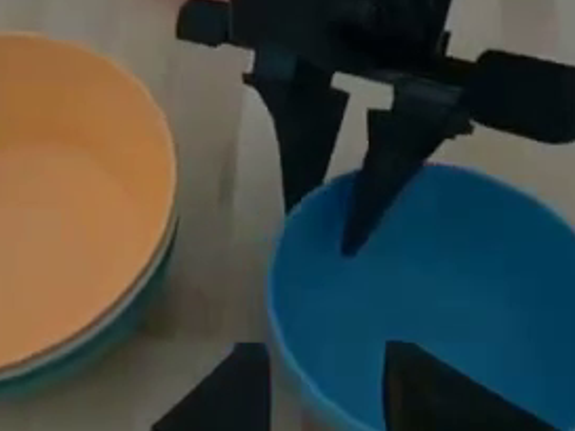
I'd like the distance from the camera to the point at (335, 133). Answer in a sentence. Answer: Seen from the camera, the point at (335, 133) lies at a depth of 33.4 cm.
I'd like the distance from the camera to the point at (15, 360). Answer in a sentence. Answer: Seen from the camera, the point at (15, 360) lies at a depth of 24.0 cm.
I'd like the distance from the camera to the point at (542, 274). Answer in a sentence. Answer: Seen from the camera, the point at (542, 274) lies at a depth of 30.8 cm.
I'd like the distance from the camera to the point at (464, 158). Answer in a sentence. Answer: Seen from the camera, the point at (464, 158) lies at a depth of 41.9 cm.
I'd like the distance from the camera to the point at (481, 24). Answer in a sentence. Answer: Seen from the camera, the point at (481, 24) lies at a depth of 48.1 cm.
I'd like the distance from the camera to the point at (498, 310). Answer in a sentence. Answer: Seen from the camera, the point at (498, 310) lies at a depth of 32.0 cm.
